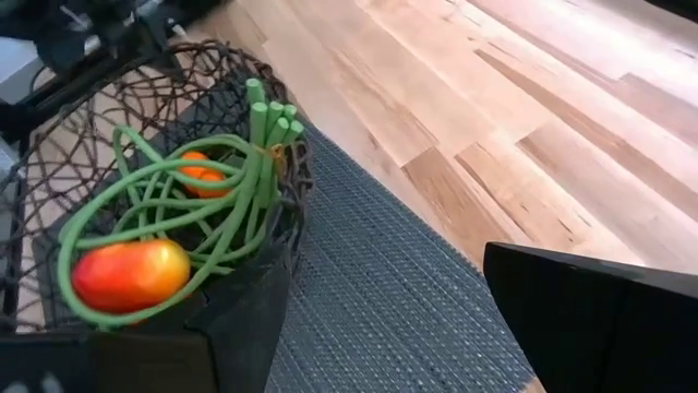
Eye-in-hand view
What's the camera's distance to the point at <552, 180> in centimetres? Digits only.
27.8
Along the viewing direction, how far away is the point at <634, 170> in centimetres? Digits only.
26.2
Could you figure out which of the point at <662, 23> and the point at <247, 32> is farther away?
point at <247, 32>
